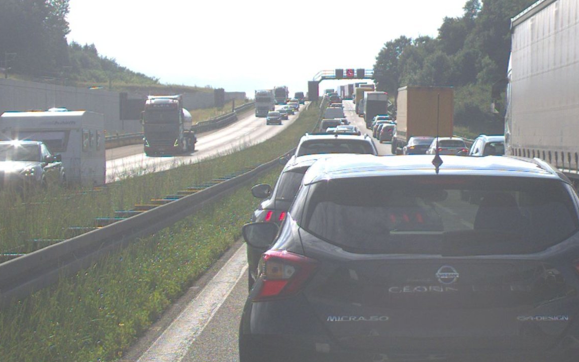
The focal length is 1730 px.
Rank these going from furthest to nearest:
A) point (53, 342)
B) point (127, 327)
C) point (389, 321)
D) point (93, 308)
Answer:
point (127, 327) > point (93, 308) > point (53, 342) > point (389, 321)

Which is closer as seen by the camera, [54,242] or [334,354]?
[334,354]

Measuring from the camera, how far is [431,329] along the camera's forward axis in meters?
7.02

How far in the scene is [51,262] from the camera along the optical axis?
1228 cm

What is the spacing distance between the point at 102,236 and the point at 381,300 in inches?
314

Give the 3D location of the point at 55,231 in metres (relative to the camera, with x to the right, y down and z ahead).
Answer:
(-2.03, 0.43, 15.08)

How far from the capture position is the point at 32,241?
13157 mm

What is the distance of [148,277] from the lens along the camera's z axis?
15.4 meters

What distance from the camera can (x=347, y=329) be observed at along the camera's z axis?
7.01 m

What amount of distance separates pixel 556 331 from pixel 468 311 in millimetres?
375

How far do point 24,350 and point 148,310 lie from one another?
16.4ft

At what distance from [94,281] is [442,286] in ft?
23.0

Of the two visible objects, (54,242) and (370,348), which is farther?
(54,242)

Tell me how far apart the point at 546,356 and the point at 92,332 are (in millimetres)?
5437

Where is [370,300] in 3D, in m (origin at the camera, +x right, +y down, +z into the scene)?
(0.33, 0.49, 7.11)

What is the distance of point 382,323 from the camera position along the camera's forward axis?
23.1 feet

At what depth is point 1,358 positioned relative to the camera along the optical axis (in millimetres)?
8992

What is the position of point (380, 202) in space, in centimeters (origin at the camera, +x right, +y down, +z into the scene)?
(38, 9, 722)

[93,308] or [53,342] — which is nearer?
[53,342]

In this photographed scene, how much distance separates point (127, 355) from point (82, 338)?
37.6 inches

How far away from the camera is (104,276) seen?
44.5 feet

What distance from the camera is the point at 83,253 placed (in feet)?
45.4

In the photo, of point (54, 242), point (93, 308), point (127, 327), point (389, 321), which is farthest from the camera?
point (54, 242)
